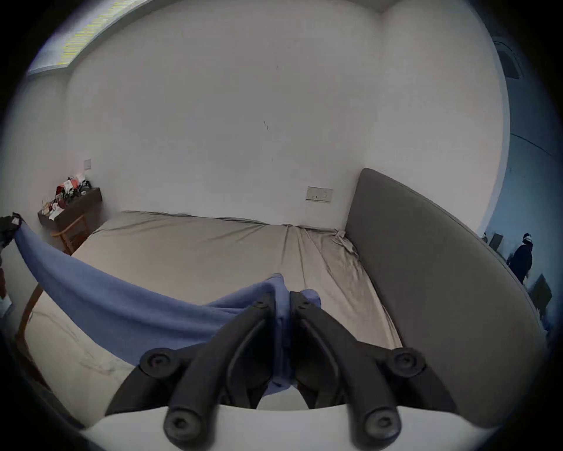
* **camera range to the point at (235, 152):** 937 millimetres
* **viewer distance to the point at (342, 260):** 922 millimetres
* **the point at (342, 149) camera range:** 945 millimetres
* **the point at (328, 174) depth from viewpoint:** 1032 millimetres
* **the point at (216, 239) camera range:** 957 millimetres
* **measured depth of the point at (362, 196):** 971 millimetres
